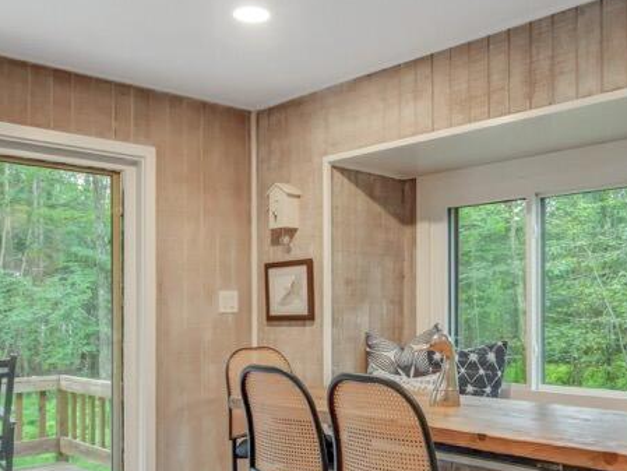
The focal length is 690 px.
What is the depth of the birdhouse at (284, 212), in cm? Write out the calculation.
Edge pixels: (284, 182), (282, 247)
Real size ≈ 35.4 cm
Apparent size = √((284 − 282)² + (247 − 182)²) = 65 px
Distance = focal length × real size ÷ apparent size = 690 × 35.4 ÷ 65 = 375.8 cm
